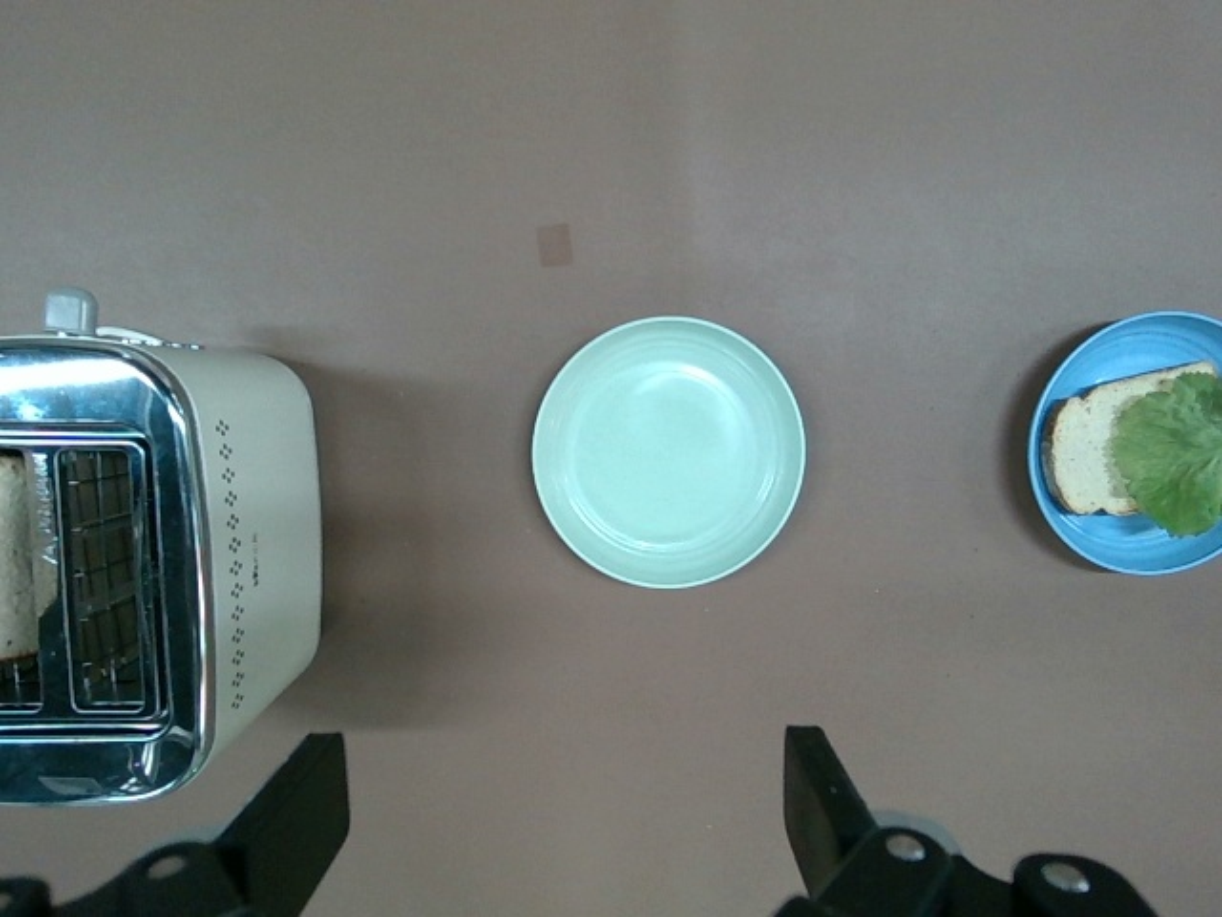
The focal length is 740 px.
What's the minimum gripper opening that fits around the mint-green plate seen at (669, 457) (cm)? 20 centimetres.
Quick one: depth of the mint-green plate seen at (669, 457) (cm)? 56 centimetres.
